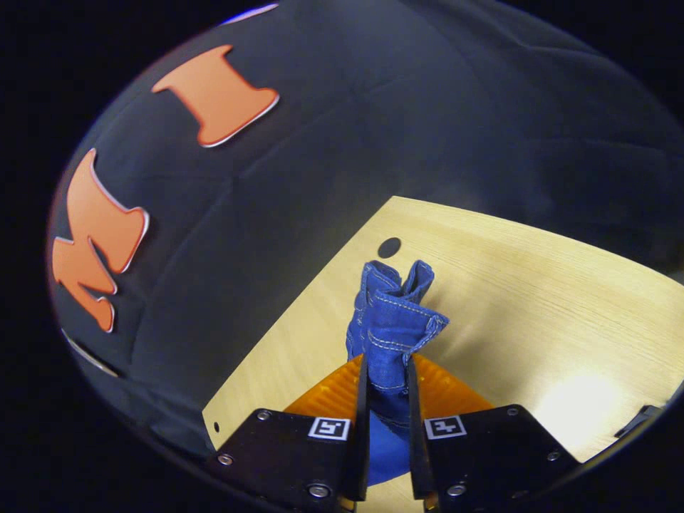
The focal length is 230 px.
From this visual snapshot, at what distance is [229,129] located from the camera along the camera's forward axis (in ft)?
1.01

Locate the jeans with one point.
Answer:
(392, 321)

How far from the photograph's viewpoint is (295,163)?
0.40 metres

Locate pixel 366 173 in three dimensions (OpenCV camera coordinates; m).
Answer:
(0.050, -0.213, 0.484)

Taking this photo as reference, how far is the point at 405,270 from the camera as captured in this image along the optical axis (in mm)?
383

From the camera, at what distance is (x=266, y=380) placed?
0.43m

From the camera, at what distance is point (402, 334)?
0.403 feet

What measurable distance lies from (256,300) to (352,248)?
10.07 inches

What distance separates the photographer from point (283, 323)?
19.71 inches

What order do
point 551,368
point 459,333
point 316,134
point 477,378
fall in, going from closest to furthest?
point 551,368 < point 477,378 < point 459,333 < point 316,134

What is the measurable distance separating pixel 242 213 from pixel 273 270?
0.496 feet

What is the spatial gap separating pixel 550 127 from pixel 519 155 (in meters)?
0.12

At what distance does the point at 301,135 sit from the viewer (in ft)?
1.24

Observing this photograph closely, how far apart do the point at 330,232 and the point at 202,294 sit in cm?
32.0

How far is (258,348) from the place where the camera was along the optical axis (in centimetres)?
50.6

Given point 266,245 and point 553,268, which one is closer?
point 553,268

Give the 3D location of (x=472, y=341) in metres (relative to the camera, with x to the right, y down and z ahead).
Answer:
(0.161, 0.125, 0.236)

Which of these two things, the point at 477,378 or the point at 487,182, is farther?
the point at 487,182
